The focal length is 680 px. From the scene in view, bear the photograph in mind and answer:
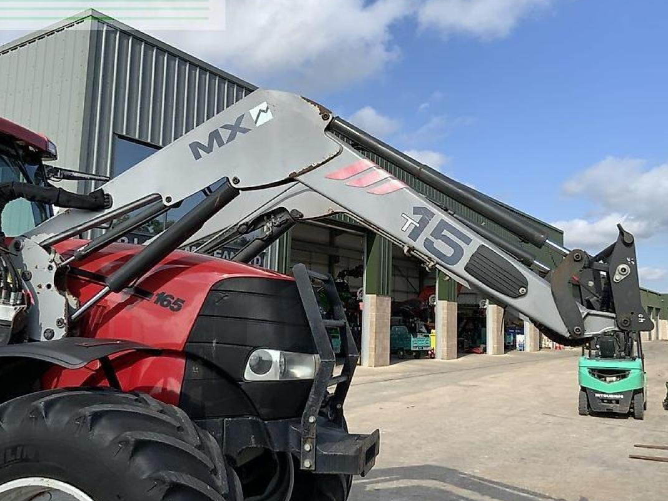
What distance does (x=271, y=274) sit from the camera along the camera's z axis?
3.61m

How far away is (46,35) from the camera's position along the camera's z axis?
12.1m

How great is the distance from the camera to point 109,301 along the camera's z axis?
3.55 meters

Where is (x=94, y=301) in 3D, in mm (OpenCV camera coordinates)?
(-1184, 250, 3427)

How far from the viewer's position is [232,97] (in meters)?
14.4

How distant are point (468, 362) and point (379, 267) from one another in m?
6.16

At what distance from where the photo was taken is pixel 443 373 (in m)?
19.6

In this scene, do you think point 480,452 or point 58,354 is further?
point 480,452

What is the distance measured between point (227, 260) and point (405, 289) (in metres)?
32.1

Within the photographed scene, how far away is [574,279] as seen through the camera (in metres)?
3.65

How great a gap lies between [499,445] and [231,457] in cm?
644

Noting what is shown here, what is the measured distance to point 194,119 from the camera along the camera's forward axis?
1342 centimetres

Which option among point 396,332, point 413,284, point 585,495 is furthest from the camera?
point 413,284

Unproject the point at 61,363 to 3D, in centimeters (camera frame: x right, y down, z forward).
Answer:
(-108, 45, 275)

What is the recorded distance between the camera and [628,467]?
7.81 metres

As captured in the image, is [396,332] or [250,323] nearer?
[250,323]

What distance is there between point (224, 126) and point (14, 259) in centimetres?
125

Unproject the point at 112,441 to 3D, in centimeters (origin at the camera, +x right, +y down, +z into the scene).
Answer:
(-83, 72, 262)

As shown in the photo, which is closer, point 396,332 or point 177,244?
point 177,244

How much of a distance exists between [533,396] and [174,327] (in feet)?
40.8

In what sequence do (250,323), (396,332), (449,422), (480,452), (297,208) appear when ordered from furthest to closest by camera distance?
(396,332) → (449,422) → (480,452) → (297,208) → (250,323)

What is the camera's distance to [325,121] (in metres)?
3.66

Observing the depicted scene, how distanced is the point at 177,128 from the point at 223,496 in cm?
1120
